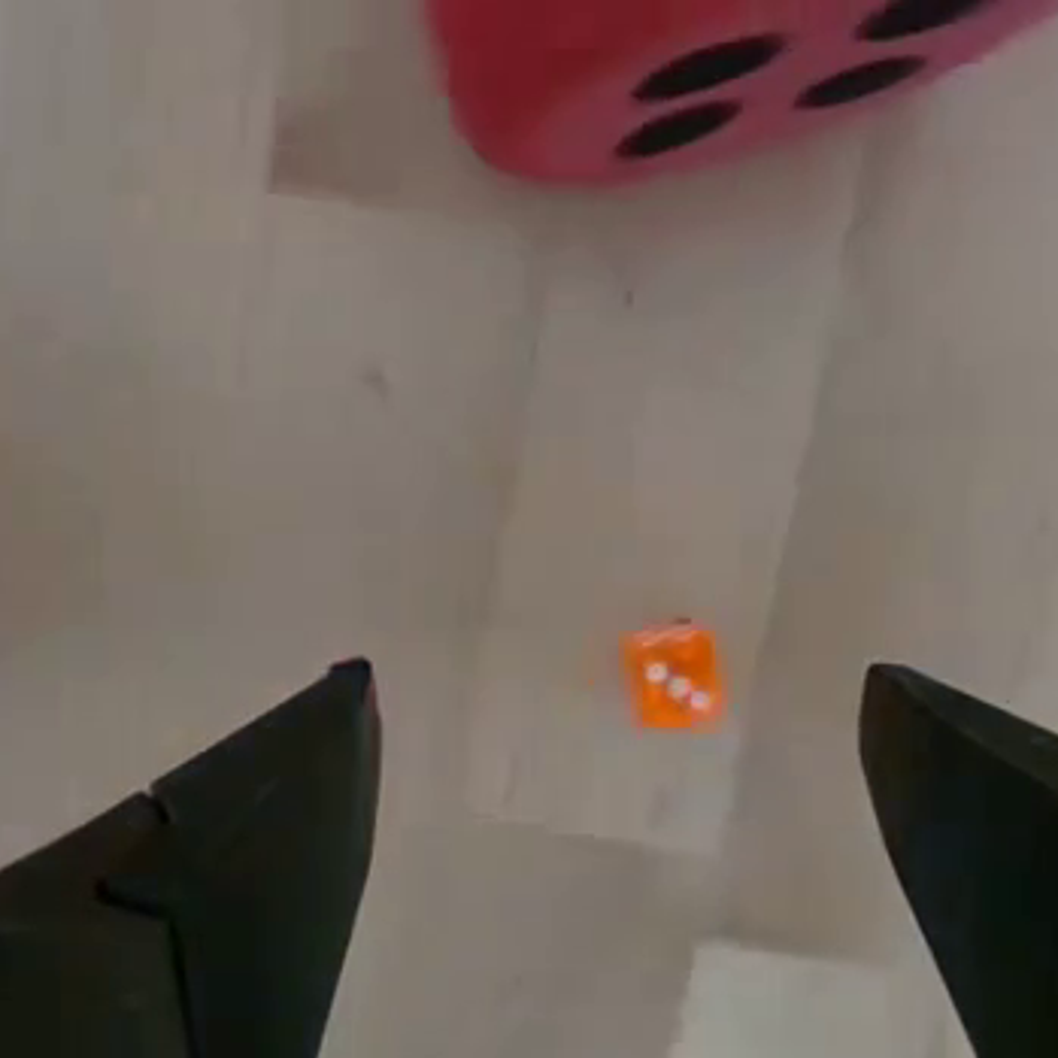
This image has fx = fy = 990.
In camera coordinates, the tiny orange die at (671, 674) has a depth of 0.17 meters.
